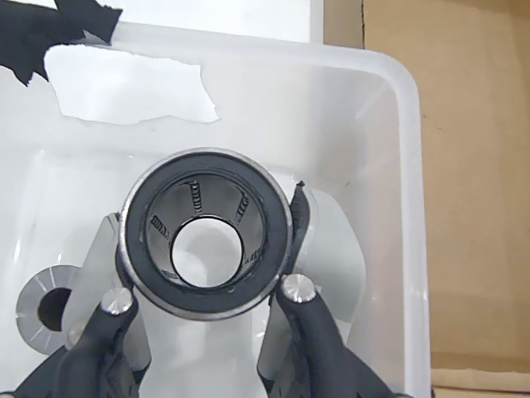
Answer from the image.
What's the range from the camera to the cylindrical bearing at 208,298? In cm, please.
9.7 centimetres

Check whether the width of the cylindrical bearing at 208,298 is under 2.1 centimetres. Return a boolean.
False

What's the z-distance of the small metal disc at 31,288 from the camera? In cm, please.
14.6 centimetres

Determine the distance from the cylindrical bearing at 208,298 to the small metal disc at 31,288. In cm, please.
9.3 centimetres

